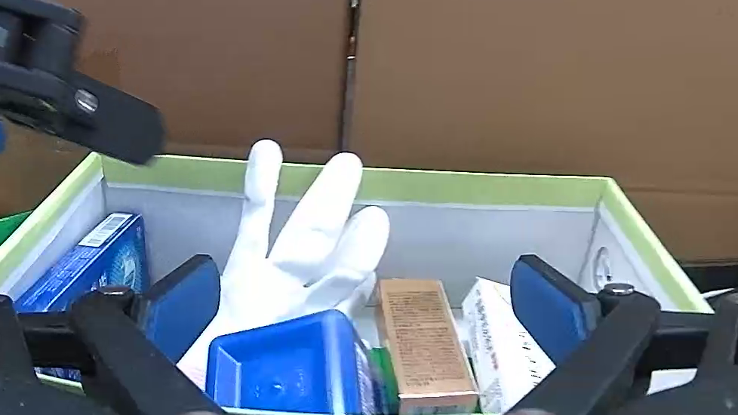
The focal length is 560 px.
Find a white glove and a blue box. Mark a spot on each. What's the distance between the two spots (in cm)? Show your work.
White glove: pixel (323, 260), depth ≈ 24.5 cm
Blue box: pixel (109, 256), depth ≈ 24.8 cm
Gap across the image ≈ 10.5 cm
Depth gap = 24.8 - 24.5 = 0.3 cm
Distance = sqrt(gap across the image^2 + depth gap^2) = sqrt(10.5^2 + 0.3^2) = 10.5 cm
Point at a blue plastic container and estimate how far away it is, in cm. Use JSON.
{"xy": [310, 362], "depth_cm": 17.1}
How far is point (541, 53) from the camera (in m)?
0.30
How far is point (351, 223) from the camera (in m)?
0.27
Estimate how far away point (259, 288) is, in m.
0.23
